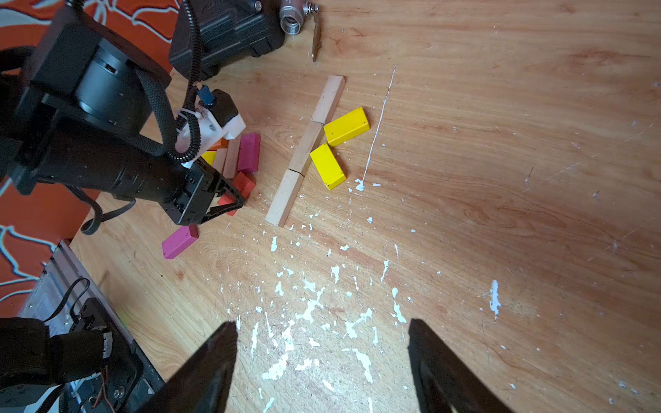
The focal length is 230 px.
(1) How far above or below the gripper's pointing line is the yellow block located at (345, 128) in the wrist camera image? Answer in millimeters.
Solution: up by 30
(2) How far apart are the fingertips and the red block located at (242, 182)? Answer in millimeters.
Solution: 307
(3) Can you tell me the distance from the gripper's fingers to the magenta block located at (251, 141)? Answer in millimeters.
Solution: 342
